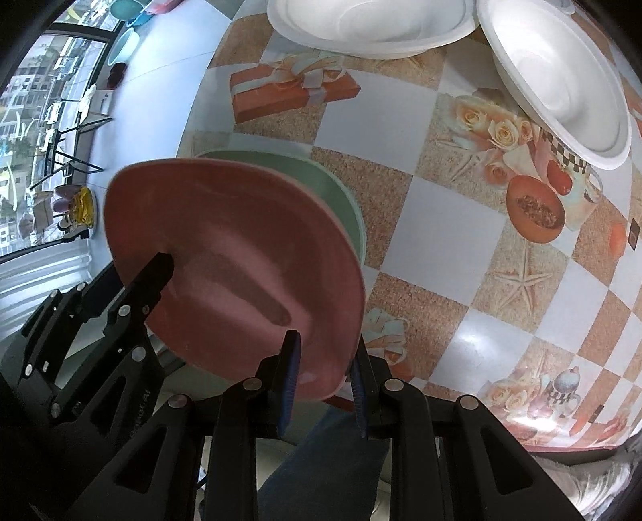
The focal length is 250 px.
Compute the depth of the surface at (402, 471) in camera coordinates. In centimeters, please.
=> 4.5 centimeters
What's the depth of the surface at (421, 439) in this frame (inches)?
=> 2.1 inches
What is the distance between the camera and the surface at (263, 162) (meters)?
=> 0.165 meters
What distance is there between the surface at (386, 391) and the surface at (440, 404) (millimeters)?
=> 23 millimeters
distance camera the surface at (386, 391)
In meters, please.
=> 0.077 meters
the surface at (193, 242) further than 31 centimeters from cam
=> no
